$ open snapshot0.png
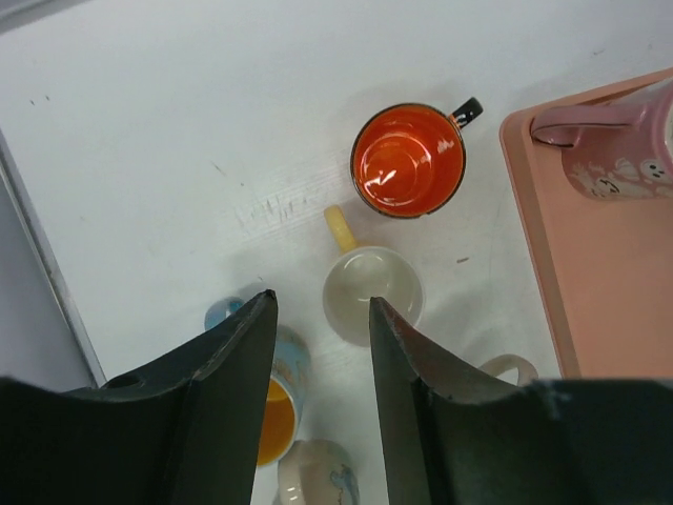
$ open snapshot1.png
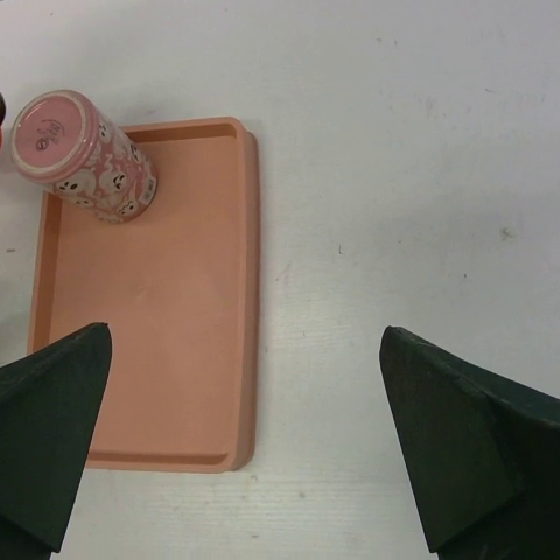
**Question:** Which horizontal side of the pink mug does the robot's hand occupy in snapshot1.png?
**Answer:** right

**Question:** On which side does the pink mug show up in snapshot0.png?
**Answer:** right

